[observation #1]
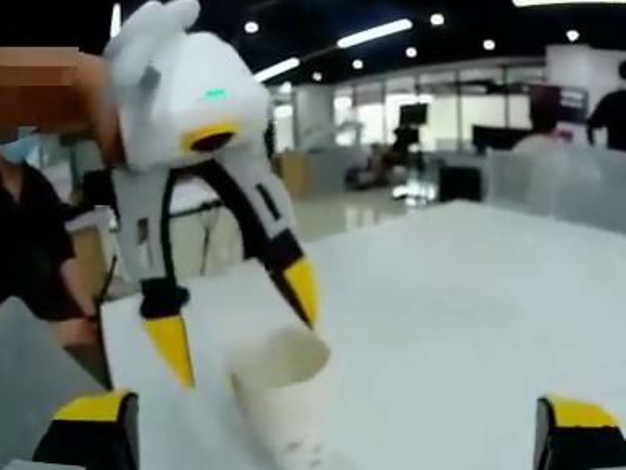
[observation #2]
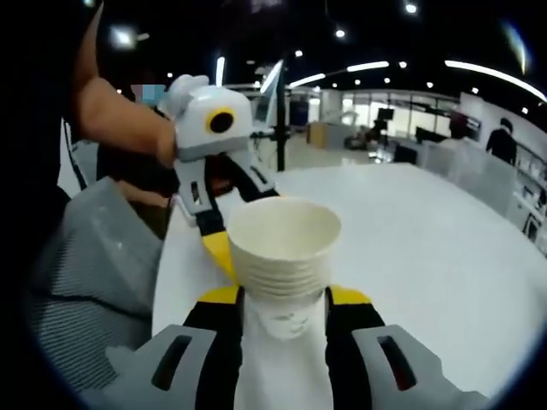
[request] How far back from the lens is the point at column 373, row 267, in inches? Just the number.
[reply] 9.6
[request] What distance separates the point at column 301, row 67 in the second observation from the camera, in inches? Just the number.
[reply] 169.9
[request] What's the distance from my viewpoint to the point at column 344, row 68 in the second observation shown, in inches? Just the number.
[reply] 145.8
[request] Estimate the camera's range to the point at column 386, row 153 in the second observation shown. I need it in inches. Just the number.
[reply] 173.9
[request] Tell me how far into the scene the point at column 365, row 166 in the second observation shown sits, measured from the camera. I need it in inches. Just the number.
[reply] 29.7
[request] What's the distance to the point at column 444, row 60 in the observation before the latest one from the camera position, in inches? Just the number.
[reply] 206.2
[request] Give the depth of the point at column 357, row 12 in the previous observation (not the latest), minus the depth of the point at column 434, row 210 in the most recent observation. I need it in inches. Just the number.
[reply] 137.4
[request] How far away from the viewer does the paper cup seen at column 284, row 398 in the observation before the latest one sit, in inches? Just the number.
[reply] 7.6
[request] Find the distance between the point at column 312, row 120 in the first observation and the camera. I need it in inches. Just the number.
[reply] 235.8
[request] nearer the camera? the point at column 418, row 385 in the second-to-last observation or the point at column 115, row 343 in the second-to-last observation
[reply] point at column 418, row 385 in the second-to-last observation
